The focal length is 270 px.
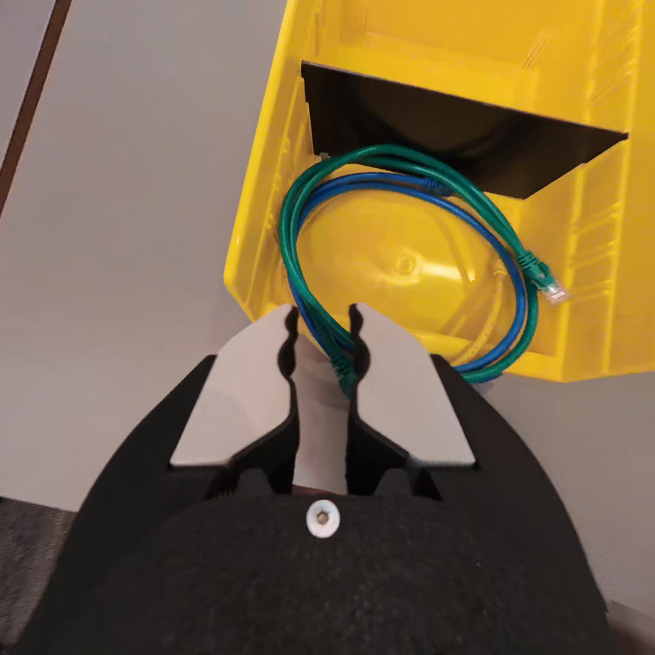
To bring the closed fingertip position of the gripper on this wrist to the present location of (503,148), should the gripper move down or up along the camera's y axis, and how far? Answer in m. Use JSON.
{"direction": "up", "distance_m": 0.113}

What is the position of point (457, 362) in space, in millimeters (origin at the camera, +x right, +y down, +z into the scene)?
(84, 22, 177)

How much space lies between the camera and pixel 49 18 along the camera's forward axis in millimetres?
256

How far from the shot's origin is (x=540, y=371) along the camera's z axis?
0.177m

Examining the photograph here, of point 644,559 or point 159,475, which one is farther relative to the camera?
point 644,559

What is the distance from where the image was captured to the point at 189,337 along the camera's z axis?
0.227 meters

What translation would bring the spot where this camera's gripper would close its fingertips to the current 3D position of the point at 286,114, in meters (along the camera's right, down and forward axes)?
(-0.022, -0.111, 0.013)

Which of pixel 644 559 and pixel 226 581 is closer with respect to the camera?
pixel 226 581

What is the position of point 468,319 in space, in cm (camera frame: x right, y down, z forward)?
(11.7, -0.7, 22.8)

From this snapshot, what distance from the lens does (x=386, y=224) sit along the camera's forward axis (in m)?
0.233

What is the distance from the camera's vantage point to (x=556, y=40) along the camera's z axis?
0.229 metres

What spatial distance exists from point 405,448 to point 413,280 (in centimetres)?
18.7

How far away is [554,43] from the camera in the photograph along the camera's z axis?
0.230m

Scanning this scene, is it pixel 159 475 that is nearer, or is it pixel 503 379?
pixel 159 475

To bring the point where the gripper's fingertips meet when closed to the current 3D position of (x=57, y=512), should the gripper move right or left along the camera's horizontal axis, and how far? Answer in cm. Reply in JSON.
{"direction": "left", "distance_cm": 84.0}

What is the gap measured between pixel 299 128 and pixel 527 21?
218mm

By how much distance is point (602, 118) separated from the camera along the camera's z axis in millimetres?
181

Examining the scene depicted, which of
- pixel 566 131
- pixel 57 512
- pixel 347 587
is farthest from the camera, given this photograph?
pixel 57 512

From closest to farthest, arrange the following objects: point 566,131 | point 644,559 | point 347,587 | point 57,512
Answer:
point 347,587 → point 566,131 → point 644,559 → point 57,512

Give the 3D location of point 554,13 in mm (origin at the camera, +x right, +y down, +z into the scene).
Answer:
(177, -245, 214)

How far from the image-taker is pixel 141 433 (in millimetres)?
68

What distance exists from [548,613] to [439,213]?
24.8 cm

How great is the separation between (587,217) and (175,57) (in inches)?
14.02

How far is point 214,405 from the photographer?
0.075 metres

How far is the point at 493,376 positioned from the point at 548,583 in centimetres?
14.2

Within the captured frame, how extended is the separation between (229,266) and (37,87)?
1.027 ft

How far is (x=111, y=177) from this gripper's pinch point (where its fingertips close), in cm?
23.9
